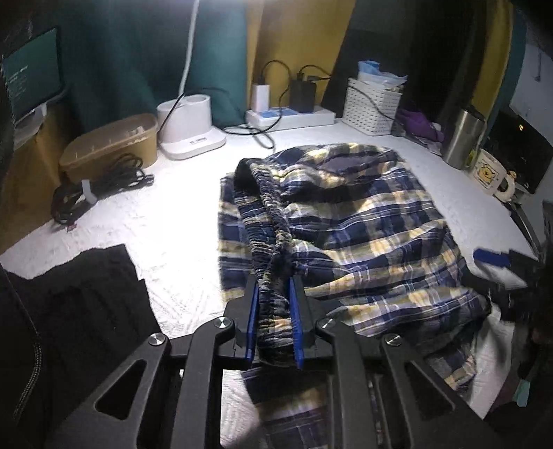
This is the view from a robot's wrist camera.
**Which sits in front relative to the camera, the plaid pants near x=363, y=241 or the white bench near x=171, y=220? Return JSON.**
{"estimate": "plaid pants"}

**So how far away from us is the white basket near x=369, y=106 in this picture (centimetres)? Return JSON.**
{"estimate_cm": 37.6}

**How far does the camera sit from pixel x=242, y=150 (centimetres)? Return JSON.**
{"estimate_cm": 31.3}

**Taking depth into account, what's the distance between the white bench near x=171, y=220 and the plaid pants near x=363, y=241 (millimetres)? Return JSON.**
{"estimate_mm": 184}

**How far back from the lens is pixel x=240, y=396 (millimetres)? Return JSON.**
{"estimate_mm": 107}

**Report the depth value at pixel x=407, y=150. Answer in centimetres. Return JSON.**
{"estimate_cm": 39.6}

